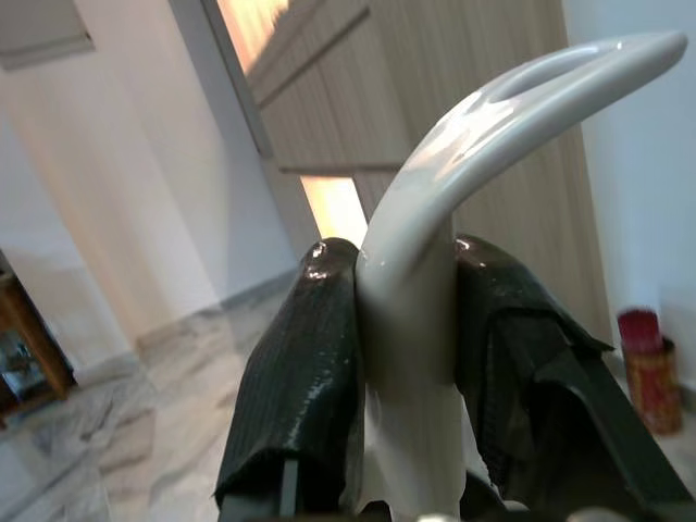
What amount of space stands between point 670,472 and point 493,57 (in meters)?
0.99

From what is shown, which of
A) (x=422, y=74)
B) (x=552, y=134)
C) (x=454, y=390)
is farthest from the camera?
(x=422, y=74)

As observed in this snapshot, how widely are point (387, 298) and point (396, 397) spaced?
0.076 ft

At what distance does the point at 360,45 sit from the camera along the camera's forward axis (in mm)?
958

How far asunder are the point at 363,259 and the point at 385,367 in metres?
0.02

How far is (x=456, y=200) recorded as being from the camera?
6.5 centimetres

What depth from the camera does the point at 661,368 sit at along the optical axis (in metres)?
0.98

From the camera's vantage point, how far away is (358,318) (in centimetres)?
7.6

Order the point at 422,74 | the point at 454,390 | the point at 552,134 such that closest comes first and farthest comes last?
1. the point at 552,134
2. the point at 454,390
3. the point at 422,74

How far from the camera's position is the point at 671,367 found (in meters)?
0.99

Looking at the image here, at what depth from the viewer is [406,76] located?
86.8cm

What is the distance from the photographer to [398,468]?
0.09m

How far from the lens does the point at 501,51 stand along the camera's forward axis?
92.0 centimetres

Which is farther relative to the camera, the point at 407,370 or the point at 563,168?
the point at 563,168

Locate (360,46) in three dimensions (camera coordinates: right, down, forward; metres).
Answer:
(0.028, -0.454, 0.959)

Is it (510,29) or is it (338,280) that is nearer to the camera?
(338,280)

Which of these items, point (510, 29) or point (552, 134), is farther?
point (510, 29)

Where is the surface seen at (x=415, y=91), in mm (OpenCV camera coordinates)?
(137, -327, 884)

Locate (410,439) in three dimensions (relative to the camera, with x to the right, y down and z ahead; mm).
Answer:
(13, 38, 89)

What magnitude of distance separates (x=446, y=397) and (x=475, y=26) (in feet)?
3.19

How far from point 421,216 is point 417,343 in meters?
0.02

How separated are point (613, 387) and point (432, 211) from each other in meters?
0.04

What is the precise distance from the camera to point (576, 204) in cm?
107.9
